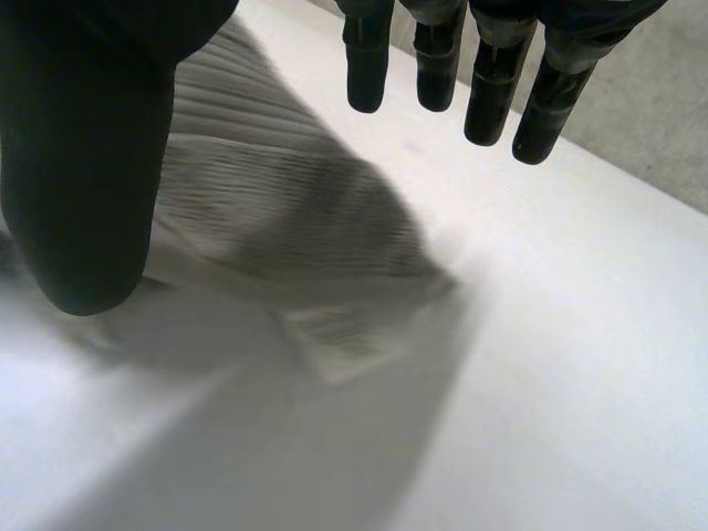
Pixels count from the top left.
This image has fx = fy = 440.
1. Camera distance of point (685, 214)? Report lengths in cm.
51.6
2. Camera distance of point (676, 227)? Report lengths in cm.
45.8
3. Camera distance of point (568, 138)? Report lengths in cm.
59.9
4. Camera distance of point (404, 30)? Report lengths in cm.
65.6
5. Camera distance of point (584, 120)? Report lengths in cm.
58.2
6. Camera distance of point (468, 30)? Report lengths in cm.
61.3
